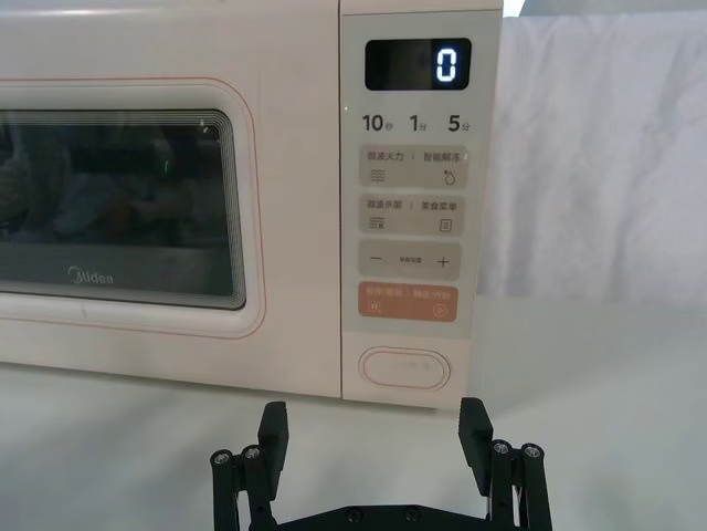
What distance is there between the point at [45, 458] and the button near [405, 368]?
a. 5.2 centimeters b. 13.7 centimeters c. 22.3 centimeters d. 8.4 centimeters
c

Could you estimate how far the button near [405, 368] is from the camera?
a. 43.0 centimeters b. 27.6 centimeters
b

Identify whichever of the point at [393, 385] and the point at [699, 175] lies farther from the camera.
a. the point at [393, 385] b. the point at [699, 175]
b

How much distance separates the camera from the point at [129, 433]?
a. 27.8 centimeters b. 98.7 centimeters c. 64.7 centimeters d. 42.4 centimeters
a

Tell me how far into the scene the point at [45, 458] sits, measured from the camera.
a. 11.1 centimeters b. 16.9 centimeters c. 38.8 centimeters d. 25.6 centimeters
d

At what distance from the camera does the point at [304, 389] appear?
a. 50.7 centimeters b. 29.6 centimeters
b

Distance of the point at [225, 159] from the lens?
a. 77.1 centimeters b. 44.4 centimeters c. 25.5 centimeters d. 133.9 centimeters
c

